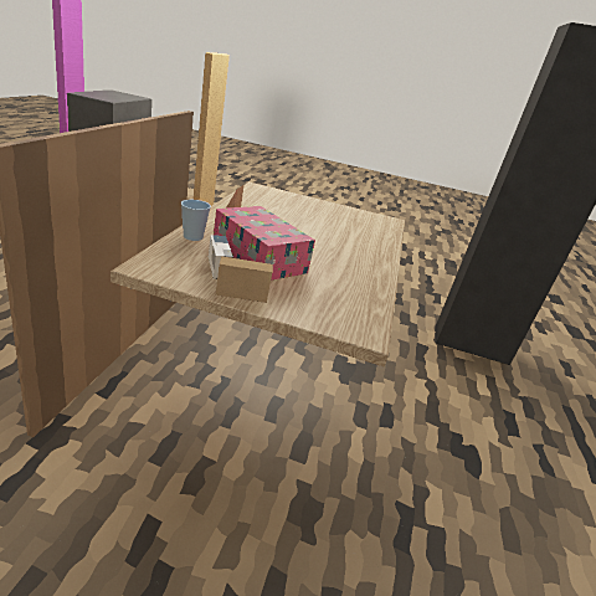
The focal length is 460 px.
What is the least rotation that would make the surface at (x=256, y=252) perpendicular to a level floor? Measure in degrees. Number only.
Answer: 0
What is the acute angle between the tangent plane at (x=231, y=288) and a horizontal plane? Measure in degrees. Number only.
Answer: 90
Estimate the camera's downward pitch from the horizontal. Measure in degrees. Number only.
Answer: 28
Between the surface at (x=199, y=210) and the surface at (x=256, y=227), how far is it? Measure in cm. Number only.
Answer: 16
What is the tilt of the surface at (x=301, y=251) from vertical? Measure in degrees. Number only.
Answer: 0
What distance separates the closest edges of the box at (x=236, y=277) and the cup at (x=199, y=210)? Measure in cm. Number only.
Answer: 23
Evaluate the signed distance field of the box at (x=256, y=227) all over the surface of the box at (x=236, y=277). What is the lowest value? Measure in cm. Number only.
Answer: 5
